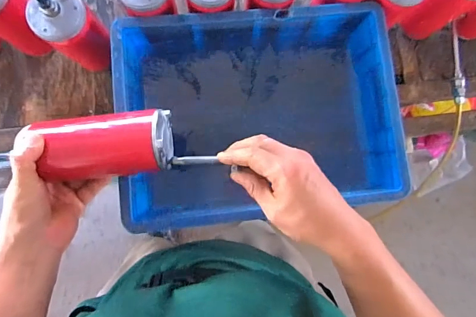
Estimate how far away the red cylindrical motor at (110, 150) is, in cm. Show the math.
Edges: (38, 158), (173, 143)
Physical size ≈ 16.8 cm
Apparent size = √((173 − 38)² + (158 − 143)²) = 136 px
Focal length ≈ 350 px
Distance from the camera = focal length × physical size / apparent size = 350 × 16.8 / 136 = 43.2 cm
